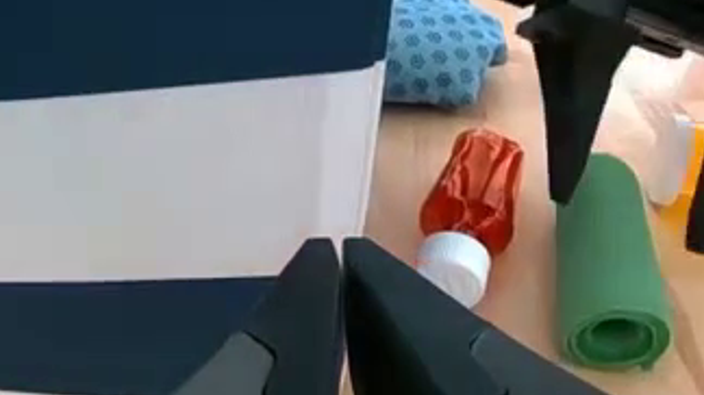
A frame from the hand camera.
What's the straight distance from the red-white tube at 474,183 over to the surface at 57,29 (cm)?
23.5 cm.
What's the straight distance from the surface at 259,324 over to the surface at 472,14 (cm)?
43.4 cm.
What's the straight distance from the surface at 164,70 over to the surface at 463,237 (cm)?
19.0 cm.
